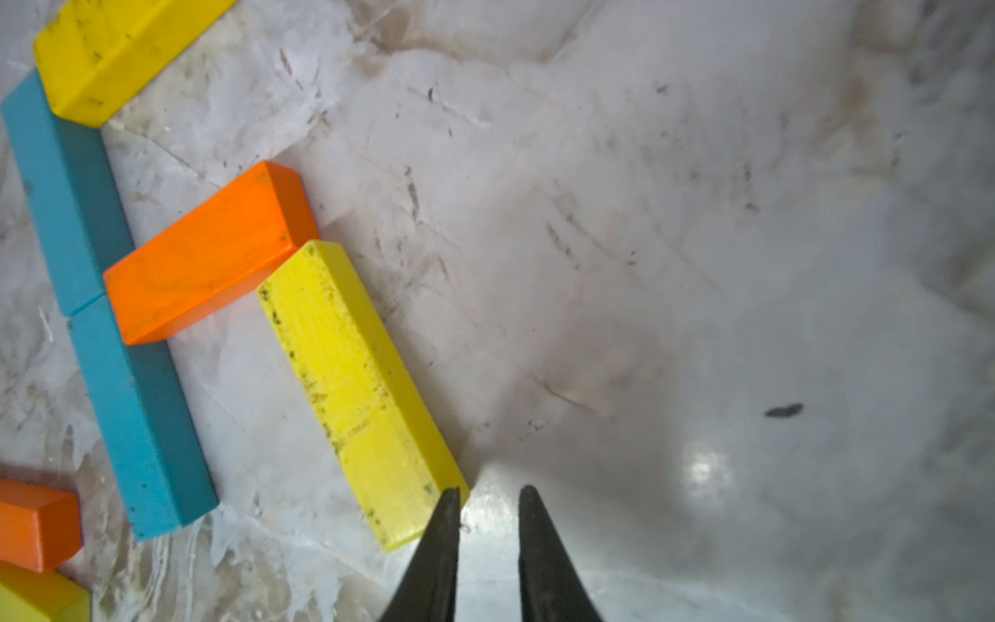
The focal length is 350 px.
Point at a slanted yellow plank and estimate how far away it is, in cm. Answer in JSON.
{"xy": [355, 387], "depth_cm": 10.5}
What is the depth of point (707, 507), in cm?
9.3
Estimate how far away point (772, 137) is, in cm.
8.5
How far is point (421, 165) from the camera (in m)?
0.110
